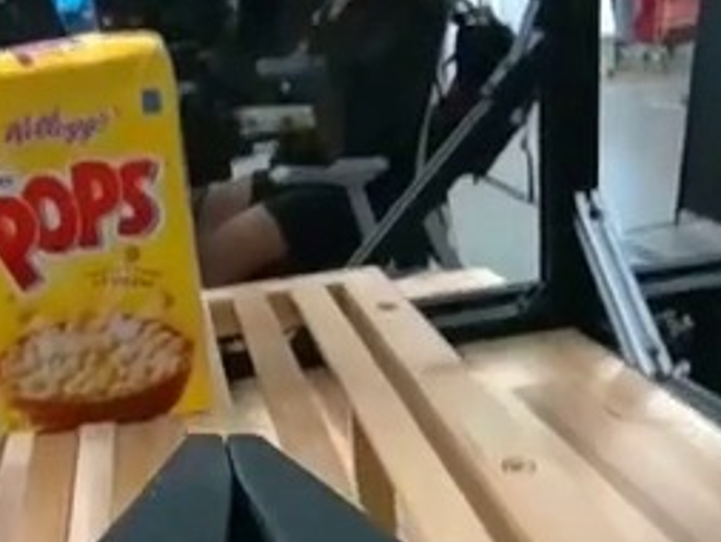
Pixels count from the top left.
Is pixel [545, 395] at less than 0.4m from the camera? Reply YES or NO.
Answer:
NO
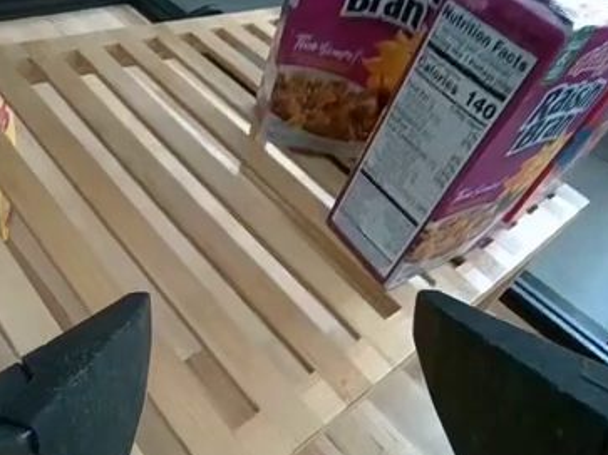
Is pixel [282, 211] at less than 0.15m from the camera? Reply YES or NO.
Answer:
NO
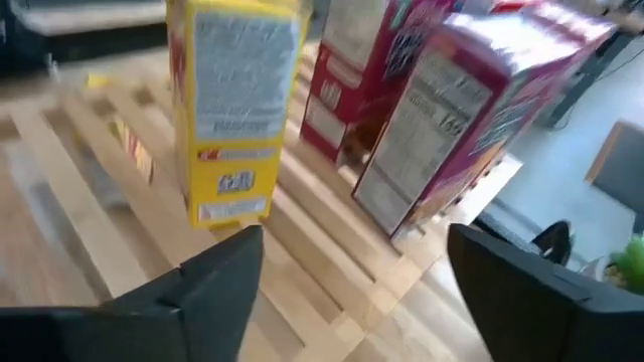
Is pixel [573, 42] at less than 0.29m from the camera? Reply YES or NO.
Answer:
YES
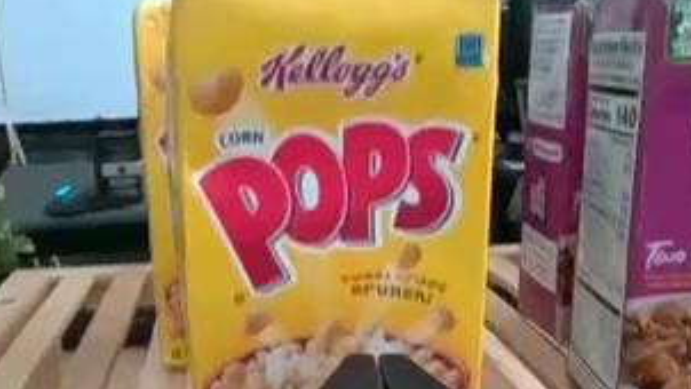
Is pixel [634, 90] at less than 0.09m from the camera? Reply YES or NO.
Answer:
NO
